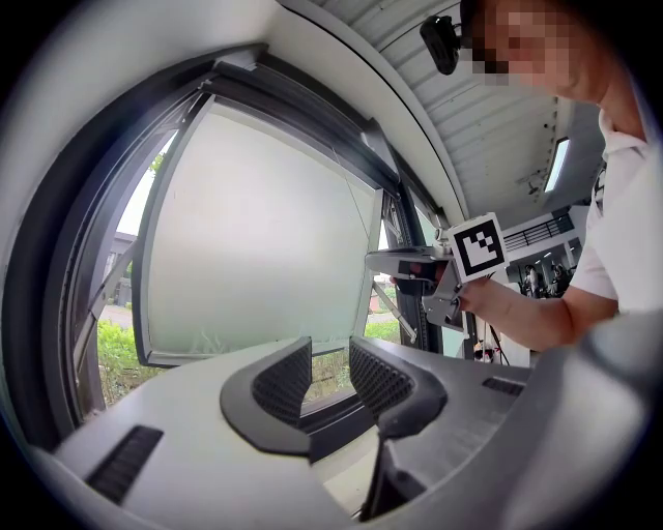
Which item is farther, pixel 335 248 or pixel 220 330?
pixel 335 248

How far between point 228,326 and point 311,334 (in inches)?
11.63

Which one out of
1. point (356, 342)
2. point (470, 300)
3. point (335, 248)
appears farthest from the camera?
point (335, 248)

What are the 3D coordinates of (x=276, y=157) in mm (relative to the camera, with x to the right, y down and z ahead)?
(-175, -344, 439)

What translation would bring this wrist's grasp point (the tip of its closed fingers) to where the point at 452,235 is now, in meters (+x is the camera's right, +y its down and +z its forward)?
(0.131, -0.085, 0.040)

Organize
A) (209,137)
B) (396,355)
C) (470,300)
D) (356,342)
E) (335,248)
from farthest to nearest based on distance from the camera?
(335,248) → (209,137) → (470,300) → (356,342) → (396,355)

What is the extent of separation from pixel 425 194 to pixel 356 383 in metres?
2.214

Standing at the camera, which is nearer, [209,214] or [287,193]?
[209,214]

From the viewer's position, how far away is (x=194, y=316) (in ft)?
1.082

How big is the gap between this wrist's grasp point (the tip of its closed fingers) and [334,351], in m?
0.544

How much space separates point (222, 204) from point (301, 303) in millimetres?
398

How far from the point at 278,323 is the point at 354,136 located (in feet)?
2.346

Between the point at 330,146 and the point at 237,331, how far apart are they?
0.694 metres

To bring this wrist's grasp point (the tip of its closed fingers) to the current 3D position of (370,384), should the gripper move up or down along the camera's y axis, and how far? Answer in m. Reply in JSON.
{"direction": "down", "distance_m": 0.022}

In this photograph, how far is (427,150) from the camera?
3.770 feet

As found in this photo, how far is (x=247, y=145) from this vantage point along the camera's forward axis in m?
0.377

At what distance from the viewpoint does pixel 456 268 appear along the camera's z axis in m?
0.156

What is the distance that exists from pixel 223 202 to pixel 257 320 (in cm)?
35.7

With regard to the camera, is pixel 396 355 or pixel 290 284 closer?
pixel 396 355

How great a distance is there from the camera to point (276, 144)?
43.1cm

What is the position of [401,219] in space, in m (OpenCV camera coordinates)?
(0.312, -0.189, 0.634)

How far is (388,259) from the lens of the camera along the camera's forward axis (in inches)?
8.55

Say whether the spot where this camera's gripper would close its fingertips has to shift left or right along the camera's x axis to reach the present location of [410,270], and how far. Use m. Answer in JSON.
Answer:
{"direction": "right", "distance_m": 0.104}

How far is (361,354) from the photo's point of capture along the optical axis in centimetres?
9.3

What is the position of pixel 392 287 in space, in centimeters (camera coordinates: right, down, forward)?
(26.9, 10.5, 64.7)

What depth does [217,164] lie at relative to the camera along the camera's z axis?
1.104 ft

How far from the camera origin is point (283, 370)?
77 mm
